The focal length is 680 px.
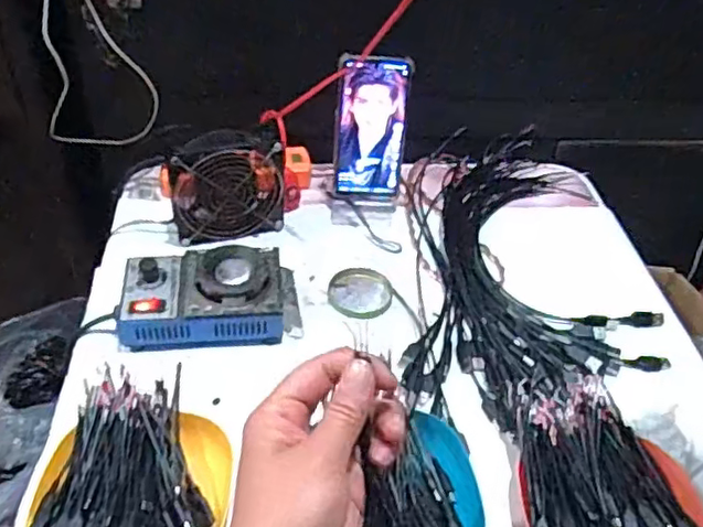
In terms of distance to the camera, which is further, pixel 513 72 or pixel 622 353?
pixel 513 72

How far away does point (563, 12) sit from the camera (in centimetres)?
80.3

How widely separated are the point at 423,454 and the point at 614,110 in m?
0.55

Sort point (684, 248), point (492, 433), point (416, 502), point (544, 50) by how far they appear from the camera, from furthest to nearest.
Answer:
point (684, 248)
point (544, 50)
point (492, 433)
point (416, 502)

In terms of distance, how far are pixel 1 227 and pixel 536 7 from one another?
731 mm

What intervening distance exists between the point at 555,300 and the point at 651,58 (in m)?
0.35

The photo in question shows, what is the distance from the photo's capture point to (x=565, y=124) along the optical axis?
870 millimetres

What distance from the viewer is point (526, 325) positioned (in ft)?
2.19

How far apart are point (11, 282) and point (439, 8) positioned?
669 mm

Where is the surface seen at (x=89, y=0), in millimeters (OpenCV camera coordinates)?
(-275, -277, 716)

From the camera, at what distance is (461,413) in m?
0.60

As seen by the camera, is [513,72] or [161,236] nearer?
[161,236]

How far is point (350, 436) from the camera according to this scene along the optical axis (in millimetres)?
332

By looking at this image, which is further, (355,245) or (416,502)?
(355,245)

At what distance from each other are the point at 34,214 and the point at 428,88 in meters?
0.54

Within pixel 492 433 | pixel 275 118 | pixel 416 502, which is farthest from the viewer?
pixel 275 118

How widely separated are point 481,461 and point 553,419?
6.9cm

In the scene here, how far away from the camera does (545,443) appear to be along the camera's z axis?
53.4 centimetres

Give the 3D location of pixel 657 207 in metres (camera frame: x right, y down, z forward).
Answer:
(0.422, -0.077, 0.941)

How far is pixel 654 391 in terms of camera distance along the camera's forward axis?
622mm

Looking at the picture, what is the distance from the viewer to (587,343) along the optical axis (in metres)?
0.66

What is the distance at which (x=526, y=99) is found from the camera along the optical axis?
0.85 metres

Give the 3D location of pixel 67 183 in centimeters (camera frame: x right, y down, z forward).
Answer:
(-38.0, -10.7, 91.3)
